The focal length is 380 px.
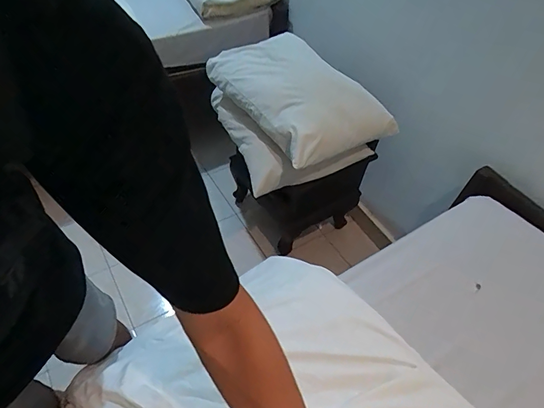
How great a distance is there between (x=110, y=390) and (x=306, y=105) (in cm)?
86.9

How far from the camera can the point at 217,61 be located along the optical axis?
142.8 centimetres

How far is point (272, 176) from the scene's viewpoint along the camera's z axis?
1248mm

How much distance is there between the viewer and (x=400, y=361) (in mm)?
709

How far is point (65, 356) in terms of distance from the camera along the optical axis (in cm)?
81.3

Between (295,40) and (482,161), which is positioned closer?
(482,161)

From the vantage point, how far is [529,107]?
0.80m

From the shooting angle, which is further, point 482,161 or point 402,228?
point 402,228

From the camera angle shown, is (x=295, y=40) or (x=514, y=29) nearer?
(x=514, y=29)

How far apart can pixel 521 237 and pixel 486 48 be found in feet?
1.93

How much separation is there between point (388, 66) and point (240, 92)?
473 mm

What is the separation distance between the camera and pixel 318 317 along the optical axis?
787mm

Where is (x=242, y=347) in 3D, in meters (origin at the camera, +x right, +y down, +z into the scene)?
(-0.030, 0.147, 0.390)

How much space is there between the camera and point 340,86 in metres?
1.31

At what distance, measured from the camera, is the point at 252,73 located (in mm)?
1305

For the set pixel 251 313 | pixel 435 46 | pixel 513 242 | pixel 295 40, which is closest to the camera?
pixel 251 313

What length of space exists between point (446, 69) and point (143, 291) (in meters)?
1.32

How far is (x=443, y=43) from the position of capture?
2.624ft

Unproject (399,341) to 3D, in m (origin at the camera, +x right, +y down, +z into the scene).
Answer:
(0.247, 0.265, 0.739)

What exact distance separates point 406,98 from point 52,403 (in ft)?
3.87

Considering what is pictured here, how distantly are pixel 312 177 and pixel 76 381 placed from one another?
0.82 metres

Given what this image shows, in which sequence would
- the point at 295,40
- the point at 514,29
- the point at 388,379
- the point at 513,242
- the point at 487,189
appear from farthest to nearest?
the point at 295,40 → the point at 487,189 → the point at 513,242 → the point at 388,379 → the point at 514,29

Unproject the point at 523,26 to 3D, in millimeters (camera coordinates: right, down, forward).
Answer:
(343, -243, 523)
